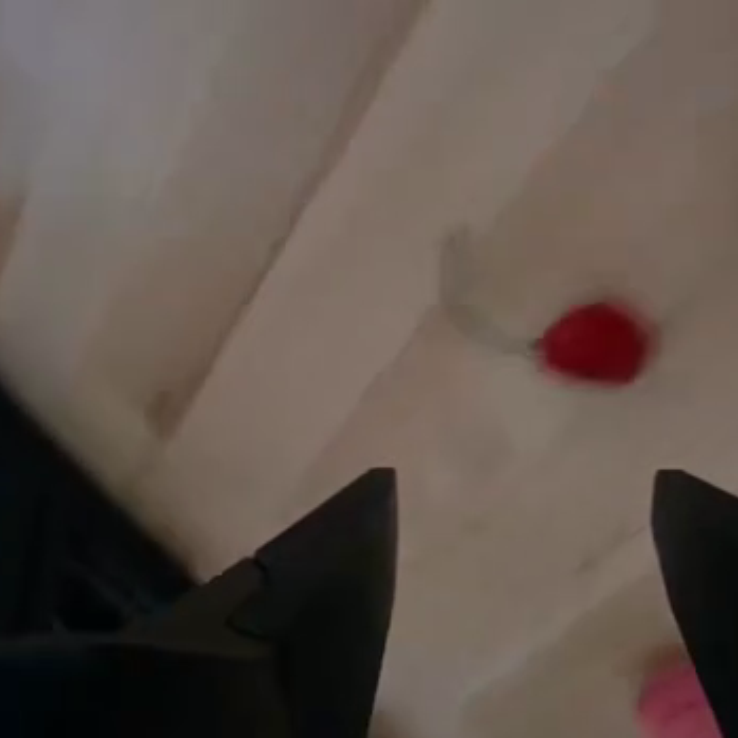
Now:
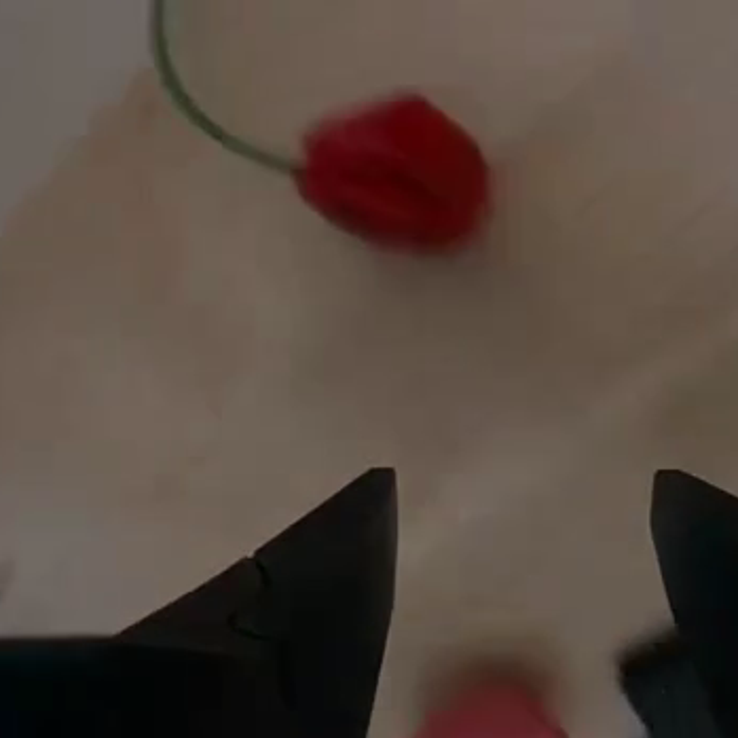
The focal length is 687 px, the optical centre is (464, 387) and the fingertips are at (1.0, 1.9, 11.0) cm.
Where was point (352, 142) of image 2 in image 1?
[560, 339]
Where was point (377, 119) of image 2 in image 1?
[574, 320]
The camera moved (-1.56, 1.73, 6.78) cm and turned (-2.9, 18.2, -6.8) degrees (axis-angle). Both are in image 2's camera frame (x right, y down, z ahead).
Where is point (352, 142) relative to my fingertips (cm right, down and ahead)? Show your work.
In image 1: (560, 339)
Lens distortion: small
Without the rotation = (560, 339) rotated by (2.9, -18.2, 6.8) degrees = (347, 302)
Parallax in y = 302 − 142 = 160 px
Pixels from centre = 302 − 387 = -85 px
Depth = (focal length × move down − pixels from centre × move ahead) ÷ parallax = (687 × 1.73 − (-85) × 6.78) ÷ 160 = (1188.51 − (-576.3)) ÷ 160 = 1764.81 ÷ 160 = 11.0 cm
Right of the camera = (x − centre x) × depth ÷ focal length = (352 − 464) × 11.0 ÷ 687 = -1.8 cm
Down from the camera = (y − centre y) × depth ÷ focal length = (142 − 387) × 11.0 ÷ 687 = -3.9 cm
From the fingertips = (right, down, depth) − fingertips = (-1.8, -3.9, 11.0) − (1.0, 1.9, 11.0) = (-2.8, -5.8, 0.0) cm
Is that point where the fingertips would close? no
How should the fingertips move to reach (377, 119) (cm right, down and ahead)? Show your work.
In image 1: (574, 320)
Lens distortion: small
Without the rotation = (574, 320) rotated by (2.9, -18.2, 6.8) degrees = (364, 285)
Parallax in y = 285 − 119 = 166 px
Pixels from centre = 285 − 387 = -102 px
Depth = (focal length × move down − pixels from centre × move ahead) ÷ parallax = (687 × 1.73 − (-102) × 6.78) ÷ 166 = (1188.51 − (-691.56)) ÷ 166 = 1880.07 ÷ 166 = 11.3 cm
Right of the camera = (x − centre x) × depth ÷ focal length = (377 − 464) × 11.3 ÷ 687 = -1.4 cm
Down from the camera = (y − centre y) × depth ÷ focal length = (119 − 387) × 11.3 ÷ 687 = -4.4 cm
From the fingertips = (right, down, depth) − fingertips = (-1.4, -4.4, 11.3) − (1.0, 1.9, 11.0) = (-2.4, -6.3, 0.3) cm
Is that point where the fingertips would close? no
